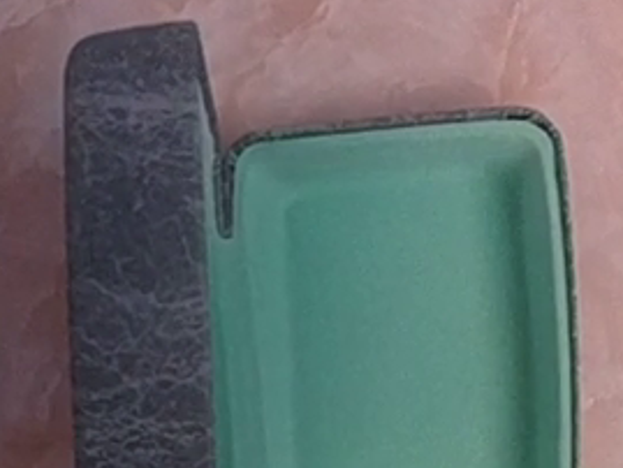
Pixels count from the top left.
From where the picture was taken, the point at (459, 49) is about 17.5 cm away.
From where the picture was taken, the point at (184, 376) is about 9.0 cm away.
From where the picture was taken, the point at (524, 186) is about 16.1 cm away.
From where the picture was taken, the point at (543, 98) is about 17.1 cm away.
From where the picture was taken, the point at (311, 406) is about 16.8 cm away.
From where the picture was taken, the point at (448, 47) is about 17.5 cm away.
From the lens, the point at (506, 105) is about 17.1 cm away.
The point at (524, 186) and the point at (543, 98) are 2.3 cm apart.
